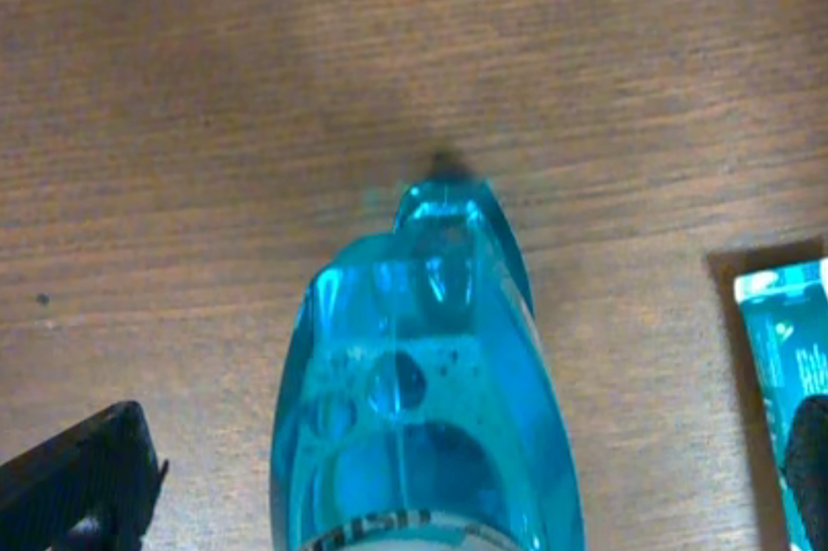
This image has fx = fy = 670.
- If a flash went off at the camera, which object would its light reach first, the teal toothpaste tube located at (790, 298) or the blue bottle located at (425, 478)?
- the blue bottle
- If the teal toothpaste tube located at (790, 298) stays put and the blue bottle located at (425, 478) is nudged so they touch, which way is the blue bottle located at (425, 478) nudged, right or left, as the camera sees it?
- right
- If the teal toothpaste tube located at (790, 298) tows the blue bottle located at (425, 478) behind it, which way is the pair heading in the image, right or left?
- right
